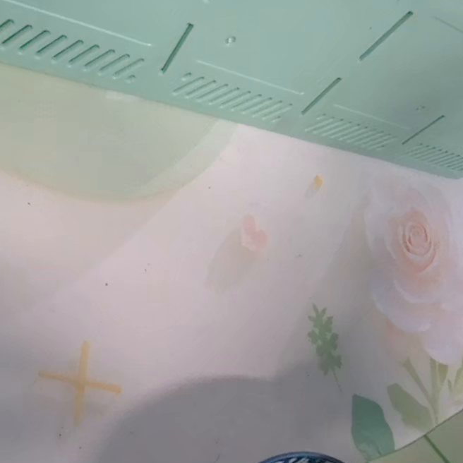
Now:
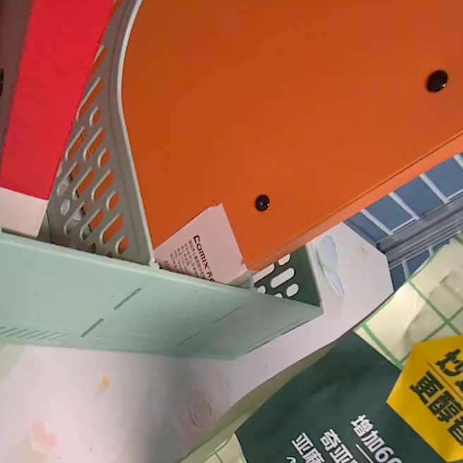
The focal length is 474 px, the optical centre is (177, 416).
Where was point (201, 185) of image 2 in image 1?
out of view
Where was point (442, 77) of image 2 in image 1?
out of view
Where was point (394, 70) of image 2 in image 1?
out of view
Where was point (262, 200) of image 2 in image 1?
out of view
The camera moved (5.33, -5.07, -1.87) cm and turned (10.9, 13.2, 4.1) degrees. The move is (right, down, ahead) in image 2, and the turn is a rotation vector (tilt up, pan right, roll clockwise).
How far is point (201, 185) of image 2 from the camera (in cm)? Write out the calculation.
Same point in image 1: out of view, so can't triangulate
Depth ≈ 27.4 cm
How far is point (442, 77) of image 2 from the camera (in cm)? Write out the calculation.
Same point in image 1: out of view, so can't triangulate
Depth ≈ 20.4 cm
